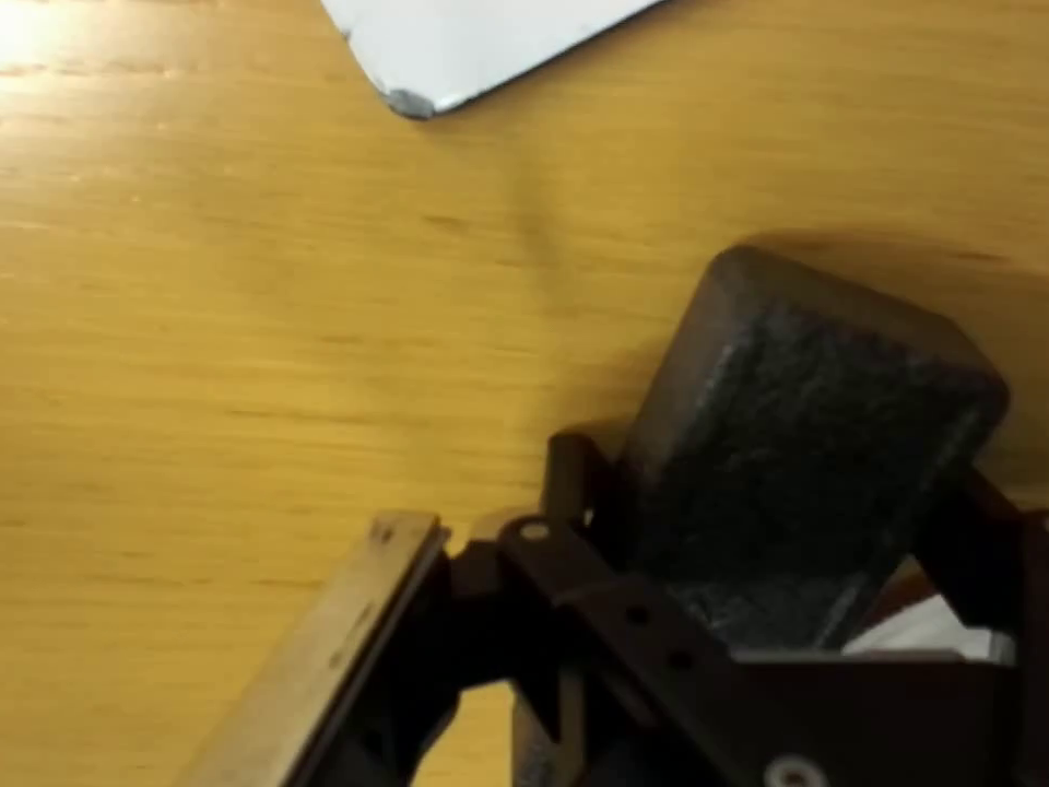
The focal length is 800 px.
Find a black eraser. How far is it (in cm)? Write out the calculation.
Location: (816, 421)
Endpoints: (663, 358), (913, 537)
Size in the image = sqrt((913 - 663)**2 + (537 - 358)**2) = 307 px
Actual size ~ 5.3 cm
Distance = focal length * actual size / size in the image = 800 * 5.3 / 307 = 13.8 cm
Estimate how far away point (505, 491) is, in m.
0.170
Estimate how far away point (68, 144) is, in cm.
13.3
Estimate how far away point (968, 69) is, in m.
0.132
